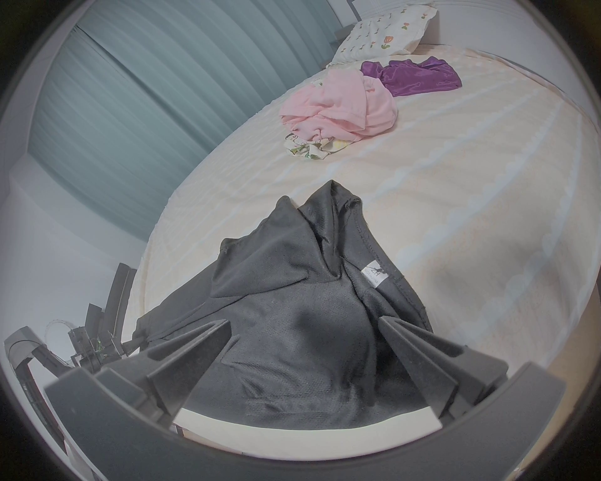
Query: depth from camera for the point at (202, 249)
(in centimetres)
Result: Roughly 31.7 centimetres
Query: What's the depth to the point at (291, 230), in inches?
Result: Roughly 6.4 inches
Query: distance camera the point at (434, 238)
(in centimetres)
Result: Roughly 11.3 centimetres
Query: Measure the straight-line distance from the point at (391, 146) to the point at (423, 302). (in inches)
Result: Roughly 7.7 inches
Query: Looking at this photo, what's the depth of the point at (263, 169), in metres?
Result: Roughly 0.336 metres
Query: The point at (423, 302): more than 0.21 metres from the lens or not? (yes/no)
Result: No
